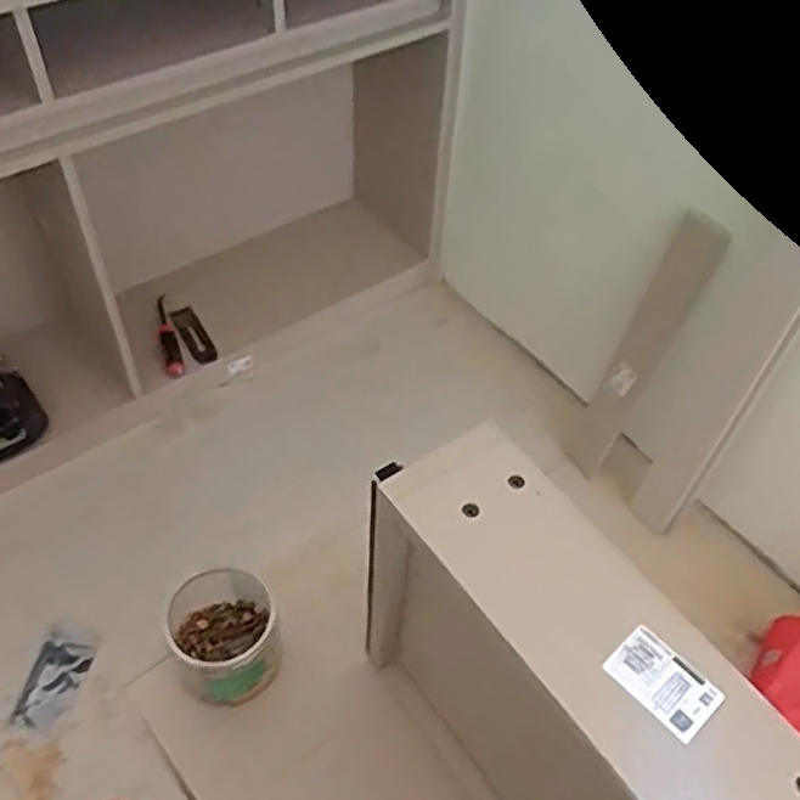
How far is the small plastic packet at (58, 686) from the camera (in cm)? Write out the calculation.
Edge pixels: (78, 631), (31, 732)
Real span ≈ 18.2 cm
Span in pixels = √((78 − 31)² + (732 − 631)²) = 111 px
Focal length ≈ 830 px
Distance = focal length × real span ÷ span in pixels = 830 × 18.2 ÷ 111 = 136.1 cm
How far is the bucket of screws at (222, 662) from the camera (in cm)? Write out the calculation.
Edge pixels: (224, 567), (224, 705)
Real span ≈ 12.5 cm
Span in pixels = 705 − 567 = 138 px
Distance = focal length × real span ÷ span in pixels = 830 × 12.5 ÷ 138 = 75.2 cm
